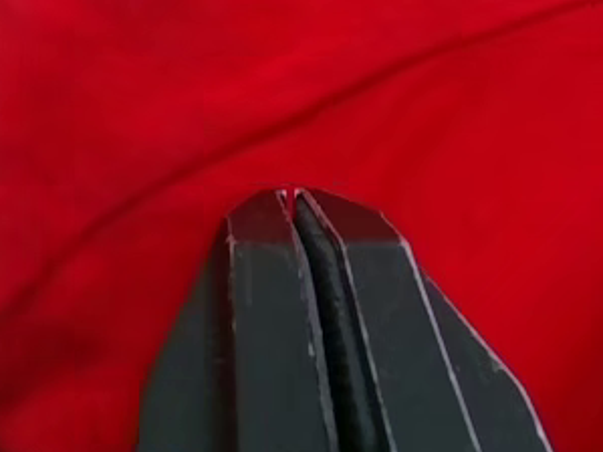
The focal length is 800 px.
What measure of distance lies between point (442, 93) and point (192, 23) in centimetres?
3.6

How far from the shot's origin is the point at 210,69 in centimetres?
10.7

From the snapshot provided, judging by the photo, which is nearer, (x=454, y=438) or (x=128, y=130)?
(x=454, y=438)

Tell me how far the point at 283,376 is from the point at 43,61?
57 mm

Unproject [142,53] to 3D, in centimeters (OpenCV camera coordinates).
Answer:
(-2.1, -2.3, 10.4)

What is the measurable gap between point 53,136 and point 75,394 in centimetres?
3.2

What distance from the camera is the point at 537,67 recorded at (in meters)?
0.118

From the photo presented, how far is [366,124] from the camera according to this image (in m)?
0.109

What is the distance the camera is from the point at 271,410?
2.41 inches

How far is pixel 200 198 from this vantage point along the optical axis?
3.86 inches

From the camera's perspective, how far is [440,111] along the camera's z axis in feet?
0.365

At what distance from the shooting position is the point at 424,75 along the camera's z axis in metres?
0.114

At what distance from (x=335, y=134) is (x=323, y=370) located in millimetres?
49

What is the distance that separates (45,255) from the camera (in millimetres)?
88

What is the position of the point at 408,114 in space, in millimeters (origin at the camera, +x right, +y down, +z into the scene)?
(14, -15, 110)

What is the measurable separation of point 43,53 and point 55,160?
0.015m

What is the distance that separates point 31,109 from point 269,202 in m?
0.034

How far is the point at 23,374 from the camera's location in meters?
0.083

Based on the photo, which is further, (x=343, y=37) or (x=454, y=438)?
(x=343, y=37)

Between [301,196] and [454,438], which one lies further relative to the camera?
[301,196]

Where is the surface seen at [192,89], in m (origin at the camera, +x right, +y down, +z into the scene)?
(-0.014, -0.018, 0.105)
